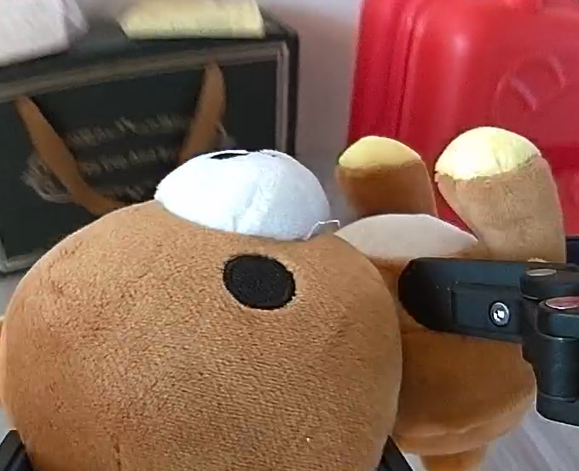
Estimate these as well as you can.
Quick one: depth of the spot at (566, 250)? In mm, please.
Answer: I'd estimate 145 mm.
So how far away from us is the spot at (292, 314) in this picture? In mm, please.
Answer: Its depth is about 106 mm.
How far away does the spot at (494, 304) sit from the point where this was shot? In mm, please.
Answer: About 124 mm from the camera.
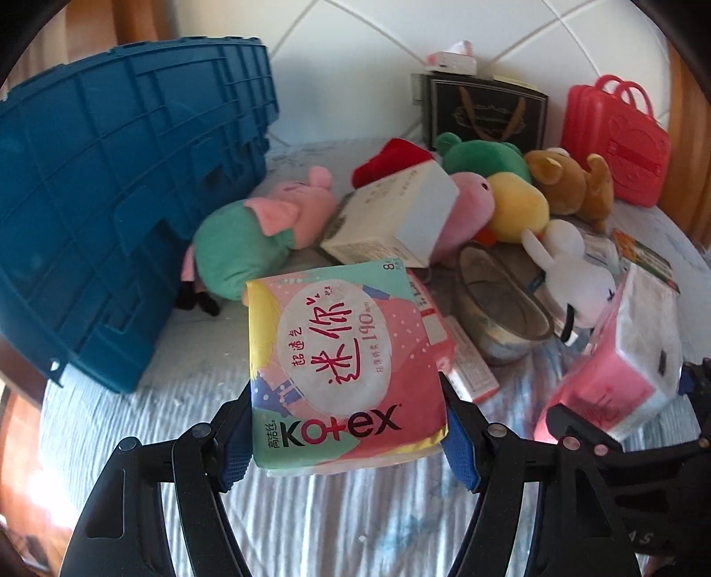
Quick one: depth of the spot at (293, 503)? In mm, please.
Answer: I'd estimate 144 mm.
So how far away from us is the spot at (350, 527) in this picture? In mm, please.
Answer: Its depth is about 130 mm.
How far away does the spot at (325, 424) sit from the point where this was shot? In mm, please.
Answer: About 83 mm from the camera.
